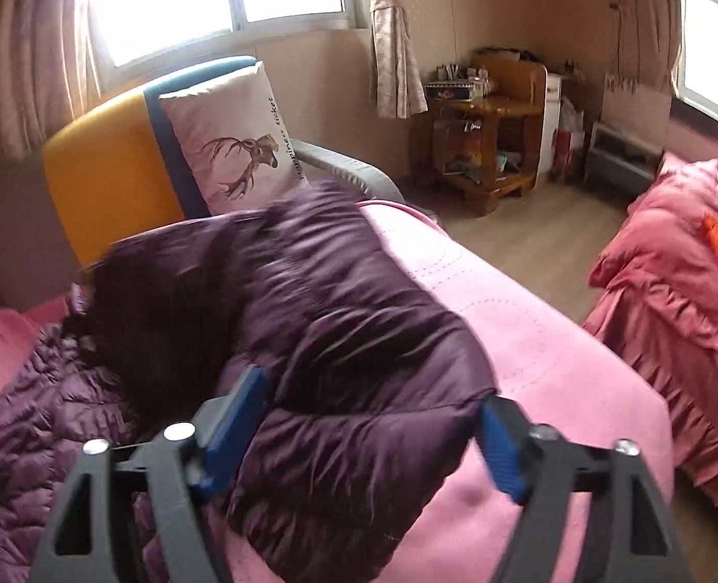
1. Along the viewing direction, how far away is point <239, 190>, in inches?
31.2 in.
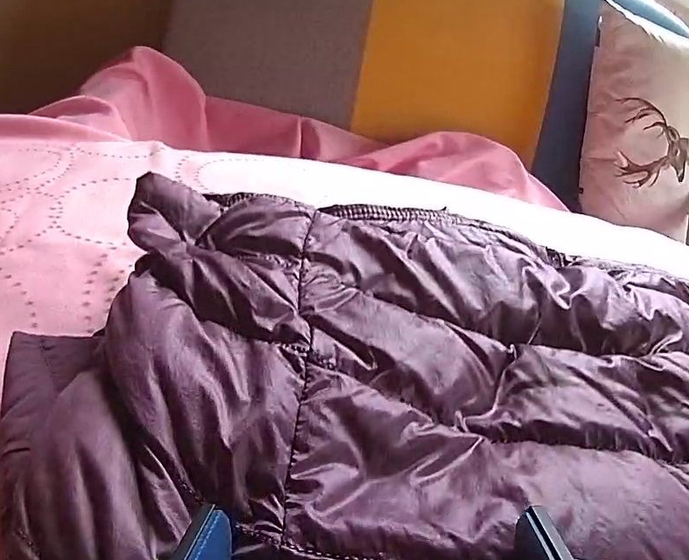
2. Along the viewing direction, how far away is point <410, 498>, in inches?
5.1 in.
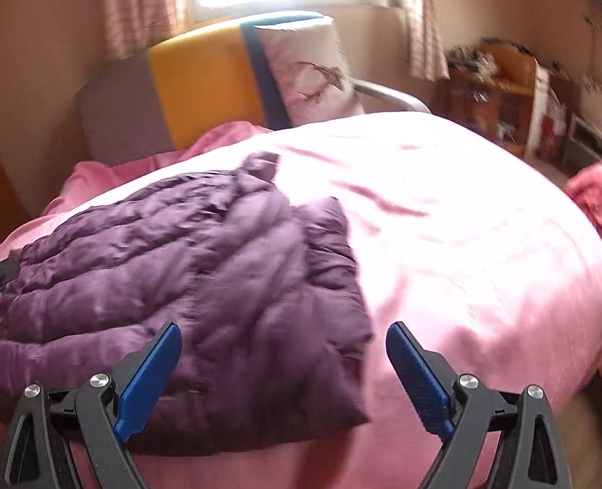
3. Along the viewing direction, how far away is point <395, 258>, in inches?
8.4 in.
